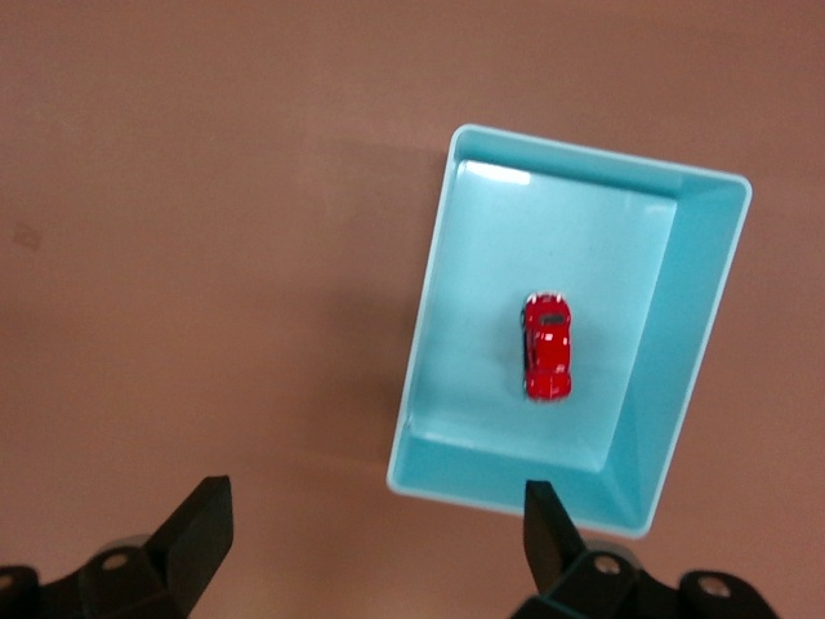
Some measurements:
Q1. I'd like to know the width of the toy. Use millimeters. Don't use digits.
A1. Forty-two millimetres

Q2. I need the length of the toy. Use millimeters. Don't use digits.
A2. One hundred three millimetres

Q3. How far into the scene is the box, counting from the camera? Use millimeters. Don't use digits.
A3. Four hundred twenty-four millimetres

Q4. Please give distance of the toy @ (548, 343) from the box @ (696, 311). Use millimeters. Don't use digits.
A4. One hundred twenty-seven millimetres

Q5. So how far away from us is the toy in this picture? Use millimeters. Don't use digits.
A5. Four hundred sixty-three millimetres

